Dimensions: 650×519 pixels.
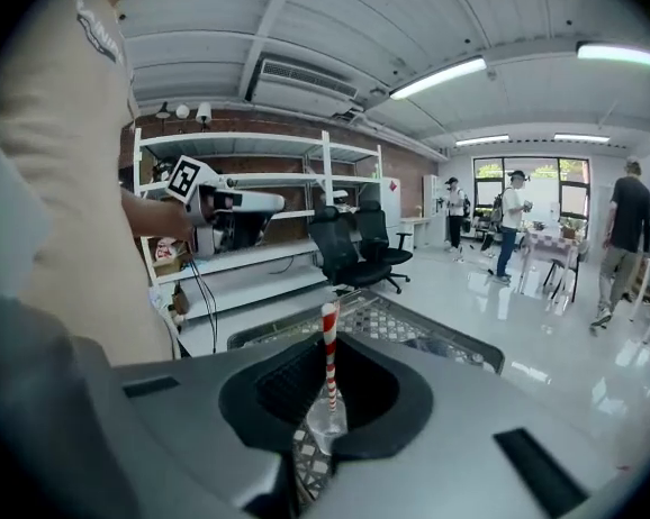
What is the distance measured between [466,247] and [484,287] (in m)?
2.342

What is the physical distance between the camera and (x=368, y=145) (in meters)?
2.967

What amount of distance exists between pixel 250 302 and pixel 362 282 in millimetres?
1519

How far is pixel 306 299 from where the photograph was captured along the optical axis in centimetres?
212.5

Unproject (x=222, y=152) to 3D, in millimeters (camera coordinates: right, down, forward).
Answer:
(-1278, -1293, 1695)

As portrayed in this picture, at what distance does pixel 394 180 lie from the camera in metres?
2.615

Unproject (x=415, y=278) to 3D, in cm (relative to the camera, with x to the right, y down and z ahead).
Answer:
(136.0, 29.1, 236.1)

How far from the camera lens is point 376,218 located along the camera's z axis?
7.500 feet

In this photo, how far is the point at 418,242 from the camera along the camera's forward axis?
3.759 meters

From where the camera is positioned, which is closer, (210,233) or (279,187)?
(210,233)

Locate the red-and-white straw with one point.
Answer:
(327,360)

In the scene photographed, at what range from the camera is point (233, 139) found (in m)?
1.391

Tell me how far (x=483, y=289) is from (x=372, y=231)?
1738 millimetres

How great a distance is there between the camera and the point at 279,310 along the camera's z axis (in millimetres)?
1932

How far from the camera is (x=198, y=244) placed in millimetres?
248

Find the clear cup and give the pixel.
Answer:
(317,422)

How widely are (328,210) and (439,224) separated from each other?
139.07 inches

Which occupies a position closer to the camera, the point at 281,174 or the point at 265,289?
the point at 281,174

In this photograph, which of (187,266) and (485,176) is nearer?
(187,266)
